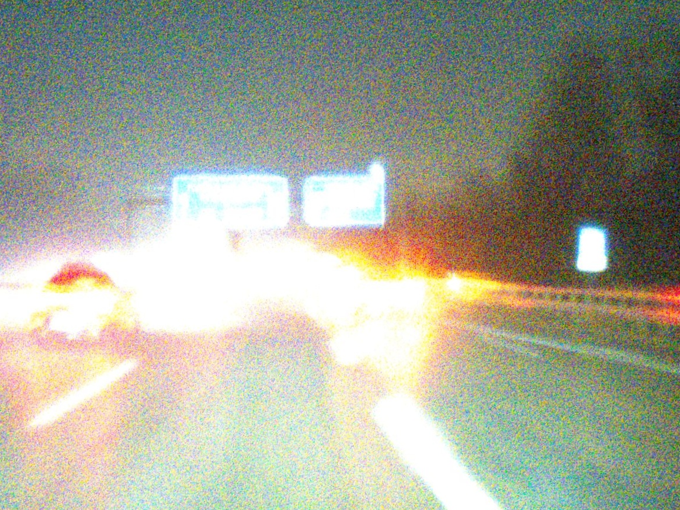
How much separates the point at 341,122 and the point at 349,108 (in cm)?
132

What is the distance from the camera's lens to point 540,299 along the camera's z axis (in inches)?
1263

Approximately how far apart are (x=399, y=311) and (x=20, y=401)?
2033 centimetres

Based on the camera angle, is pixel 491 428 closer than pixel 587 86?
Yes

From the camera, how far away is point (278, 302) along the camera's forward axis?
77.4 meters

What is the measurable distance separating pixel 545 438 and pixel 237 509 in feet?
12.5

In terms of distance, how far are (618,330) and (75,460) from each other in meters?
26.4

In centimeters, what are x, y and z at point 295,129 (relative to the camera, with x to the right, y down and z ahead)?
(-364, -976, 7703)

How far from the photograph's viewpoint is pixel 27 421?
31.3ft

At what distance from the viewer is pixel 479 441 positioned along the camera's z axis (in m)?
8.83

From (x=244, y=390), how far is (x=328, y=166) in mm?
65553

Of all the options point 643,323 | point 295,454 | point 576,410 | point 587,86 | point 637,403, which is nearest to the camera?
point 295,454

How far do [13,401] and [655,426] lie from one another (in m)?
7.16

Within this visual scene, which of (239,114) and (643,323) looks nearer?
(643,323)

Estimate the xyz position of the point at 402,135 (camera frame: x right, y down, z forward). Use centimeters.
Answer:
(512, -931, 7743)

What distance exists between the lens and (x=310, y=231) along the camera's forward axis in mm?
77470

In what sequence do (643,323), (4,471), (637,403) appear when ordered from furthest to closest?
(643,323)
(637,403)
(4,471)

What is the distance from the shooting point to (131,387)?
1262 cm

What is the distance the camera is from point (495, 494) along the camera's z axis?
669 cm

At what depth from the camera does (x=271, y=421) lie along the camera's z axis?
969cm

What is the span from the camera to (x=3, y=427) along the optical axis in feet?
30.3

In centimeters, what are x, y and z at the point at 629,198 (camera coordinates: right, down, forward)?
(974, -179, 3193)
